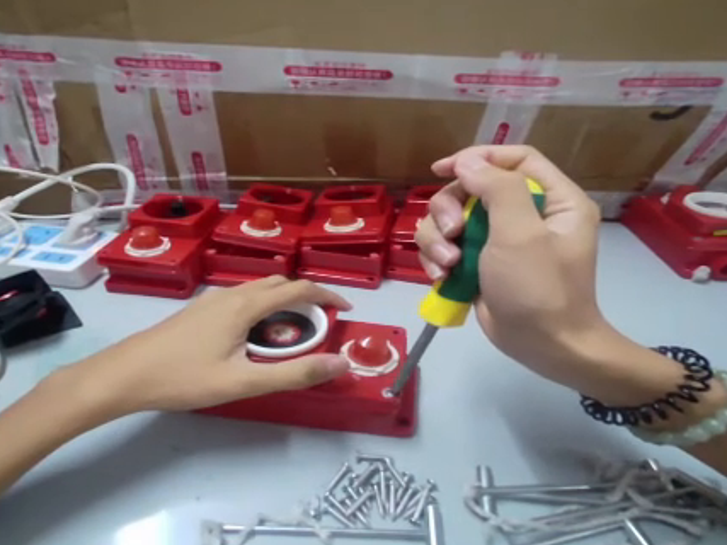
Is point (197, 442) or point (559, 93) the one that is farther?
point (559, 93)

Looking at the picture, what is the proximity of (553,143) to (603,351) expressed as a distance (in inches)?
13.24

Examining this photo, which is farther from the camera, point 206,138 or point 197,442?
point 206,138

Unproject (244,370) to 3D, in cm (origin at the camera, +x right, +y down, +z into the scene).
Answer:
(-5.7, 6.0, 25.8)

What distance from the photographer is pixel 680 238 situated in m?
0.472

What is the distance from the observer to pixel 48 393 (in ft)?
0.796

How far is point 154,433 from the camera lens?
0.304 metres

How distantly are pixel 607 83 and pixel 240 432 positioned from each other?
0.423 m

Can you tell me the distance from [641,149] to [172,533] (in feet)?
1.711

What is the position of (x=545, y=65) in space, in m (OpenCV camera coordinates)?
(0.139, -0.210, 0.403)

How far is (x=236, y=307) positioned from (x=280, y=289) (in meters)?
0.029

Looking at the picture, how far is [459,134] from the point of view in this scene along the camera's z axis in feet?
1.486

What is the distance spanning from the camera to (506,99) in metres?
0.420

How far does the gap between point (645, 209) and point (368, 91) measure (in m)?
0.304

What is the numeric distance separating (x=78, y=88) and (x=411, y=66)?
272mm

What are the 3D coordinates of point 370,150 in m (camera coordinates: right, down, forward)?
(0.006, -0.144, 0.467)

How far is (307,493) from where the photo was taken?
27.8 cm

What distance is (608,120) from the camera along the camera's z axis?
1.509 feet

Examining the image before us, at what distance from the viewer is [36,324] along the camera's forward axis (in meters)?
0.375

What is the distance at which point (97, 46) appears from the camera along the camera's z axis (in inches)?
15.00
